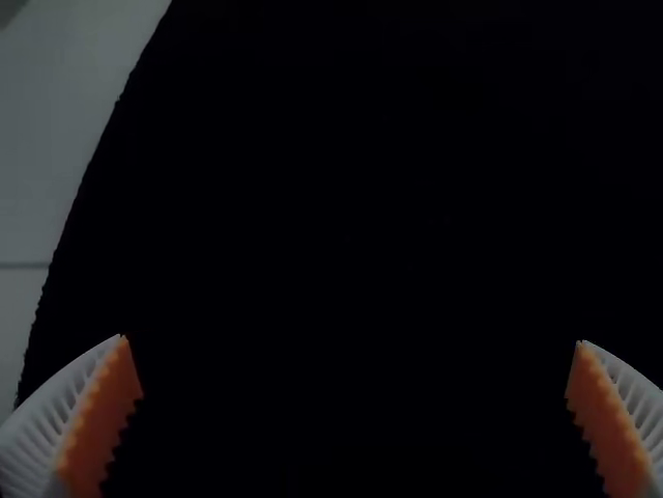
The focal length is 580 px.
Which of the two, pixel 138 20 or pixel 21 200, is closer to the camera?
pixel 21 200

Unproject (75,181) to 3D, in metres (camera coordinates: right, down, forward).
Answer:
(-0.179, -0.050, 0.318)

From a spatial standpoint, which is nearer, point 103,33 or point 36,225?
point 36,225

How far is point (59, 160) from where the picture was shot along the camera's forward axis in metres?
0.332

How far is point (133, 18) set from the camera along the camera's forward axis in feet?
1.502

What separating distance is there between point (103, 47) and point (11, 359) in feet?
0.999

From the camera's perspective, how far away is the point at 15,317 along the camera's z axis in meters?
0.260

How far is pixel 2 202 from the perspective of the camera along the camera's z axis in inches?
12.14

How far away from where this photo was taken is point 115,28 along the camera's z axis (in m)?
0.448

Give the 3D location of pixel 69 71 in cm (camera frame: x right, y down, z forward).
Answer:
(-24.5, -16.0, 40.3)

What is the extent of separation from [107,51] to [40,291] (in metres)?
0.249

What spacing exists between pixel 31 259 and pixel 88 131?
112mm

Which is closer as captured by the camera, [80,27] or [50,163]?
[50,163]

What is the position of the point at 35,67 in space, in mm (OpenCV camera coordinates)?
(-295, -175, 415)

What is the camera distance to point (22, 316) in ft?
0.856

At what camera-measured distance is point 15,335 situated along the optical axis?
0.252 meters

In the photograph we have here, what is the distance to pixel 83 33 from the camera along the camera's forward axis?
17.64 inches

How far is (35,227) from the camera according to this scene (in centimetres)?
29.6

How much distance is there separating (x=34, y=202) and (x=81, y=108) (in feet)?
0.314

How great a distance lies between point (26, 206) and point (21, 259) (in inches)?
1.73

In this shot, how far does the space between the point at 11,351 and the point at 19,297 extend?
1.45 inches
